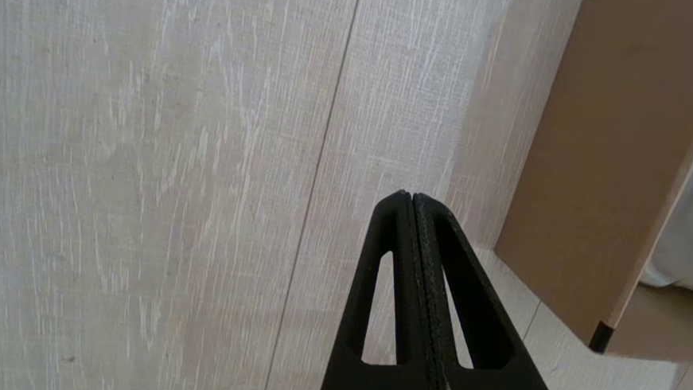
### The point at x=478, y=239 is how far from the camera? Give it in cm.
Estimated at 33.2 centimetres.

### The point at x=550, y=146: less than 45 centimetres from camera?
Yes.

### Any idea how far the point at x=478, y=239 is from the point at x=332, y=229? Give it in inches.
Best guess: 3.8 inches.

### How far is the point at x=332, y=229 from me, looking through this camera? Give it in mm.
Around 308 millimetres.

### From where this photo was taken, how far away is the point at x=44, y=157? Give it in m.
Roughly 0.262 metres.

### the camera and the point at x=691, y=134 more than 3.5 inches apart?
Yes.

